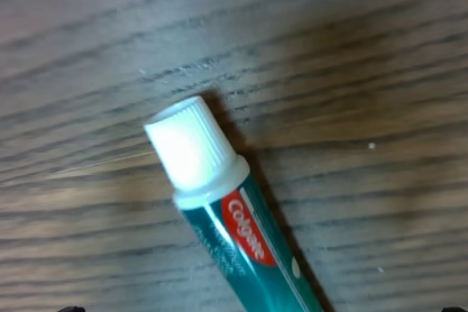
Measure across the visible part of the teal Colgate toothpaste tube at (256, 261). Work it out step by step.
Physical size ~ 2.0 cm
Endpoints: (226, 278), (288, 244)
Size in the image = sqrt((288 - 226)**2 + (278 - 244)**2) = 71 px
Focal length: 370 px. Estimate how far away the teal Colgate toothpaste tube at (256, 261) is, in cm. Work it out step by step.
Distance from the camera = focal length * physical size / size in the image = 370 * 2.0 / 71 = 10.4 cm
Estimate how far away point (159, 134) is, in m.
0.085
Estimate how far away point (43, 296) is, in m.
0.130
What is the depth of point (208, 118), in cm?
8.7
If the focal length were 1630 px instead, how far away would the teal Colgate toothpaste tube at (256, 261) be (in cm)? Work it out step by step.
Distance from the camera = focal length * physical size / size in the image = 1630 * 2.0 / 71 = 45.9 cm
